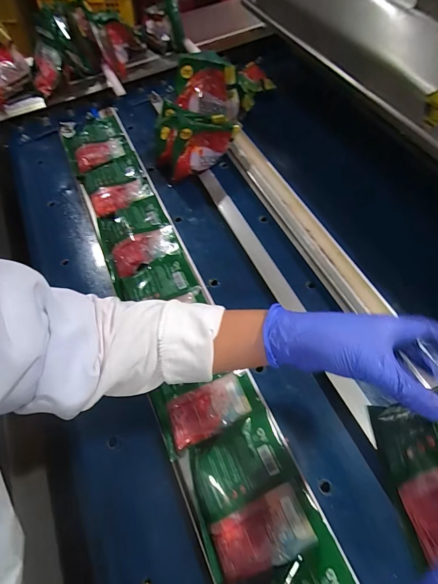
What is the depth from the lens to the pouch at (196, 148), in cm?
60.6
